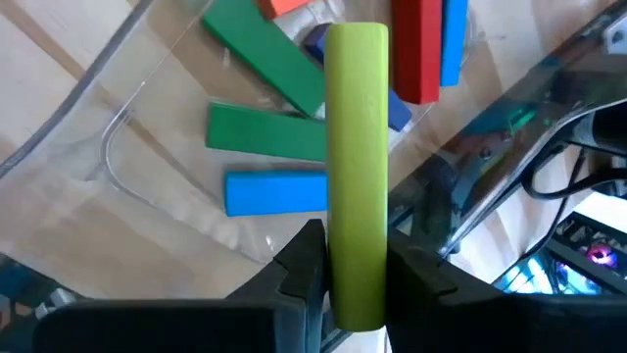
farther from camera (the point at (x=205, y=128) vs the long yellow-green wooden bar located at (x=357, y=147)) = point at (x=205, y=128)
